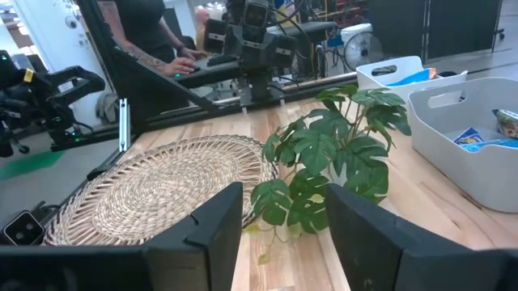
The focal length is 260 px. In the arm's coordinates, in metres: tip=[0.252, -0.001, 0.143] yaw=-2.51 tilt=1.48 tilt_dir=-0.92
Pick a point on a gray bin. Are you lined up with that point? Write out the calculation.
Gray bin: pixel (481, 170)
Going straight down, the gripper lands: below the picture
Offset right in the picture ≈ 0.211 m
Offset up in the picture ≈ 0.152 m
Picture right, in the arm's axes = (cos(yaw), sin(yaw)) = (cos(-2.51), sin(-2.51)) = (-0.807, -0.590)
Picture up, in the arm's axes = (-sin(yaw), cos(yaw)) = (0.590, -0.807)
Move = offset right × picture right + offset up × picture up = 0.211 × (-0.807, -0.590) + 0.152 × (0.590, -0.807) = (-0.081, -0.247) m
Target = tip + move = (0.252, -0.001) + (-0.081, -0.247) = (0.171, -0.248) m
Length of the move = √((-0.081)² + (-0.247)²) = 0.260 m
Lined up (within 0.02 m)? 0.260 ≥ 0.02, so no
